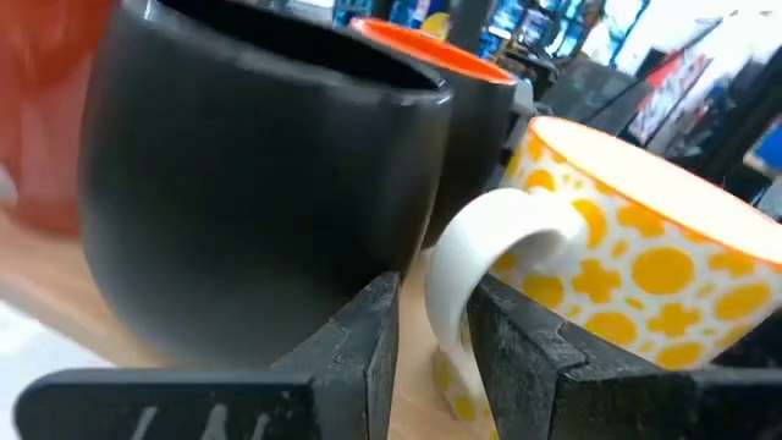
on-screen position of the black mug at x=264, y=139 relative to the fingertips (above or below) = Above.
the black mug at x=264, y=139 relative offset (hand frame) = 3.6 cm left, 4.4 cm up and 1.8 cm back.
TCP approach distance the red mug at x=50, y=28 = 3.0 cm.
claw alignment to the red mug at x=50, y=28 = 11.0 cm left and 7.0 cm up.
